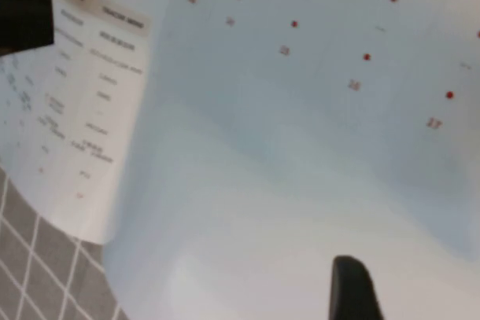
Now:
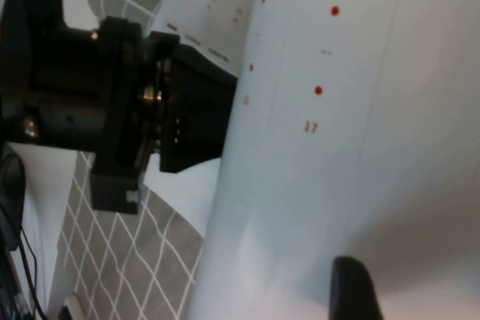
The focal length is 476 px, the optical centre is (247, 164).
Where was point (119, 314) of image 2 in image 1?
out of view
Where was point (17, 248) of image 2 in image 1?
out of view
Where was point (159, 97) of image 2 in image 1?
out of view
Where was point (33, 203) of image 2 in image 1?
out of view
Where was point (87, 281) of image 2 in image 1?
out of view
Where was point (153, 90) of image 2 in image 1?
out of view
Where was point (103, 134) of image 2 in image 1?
out of view
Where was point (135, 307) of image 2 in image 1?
out of view
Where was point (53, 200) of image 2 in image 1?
out of view
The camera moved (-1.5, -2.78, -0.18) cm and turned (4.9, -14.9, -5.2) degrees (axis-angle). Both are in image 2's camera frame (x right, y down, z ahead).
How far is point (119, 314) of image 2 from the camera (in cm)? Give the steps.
In image 1: out of view, so can't triangulate
Depth: about 47.5 cm
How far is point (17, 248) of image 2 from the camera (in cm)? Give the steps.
In image 1: out of view, so can't triangulate
Depth: about 82.8 cm
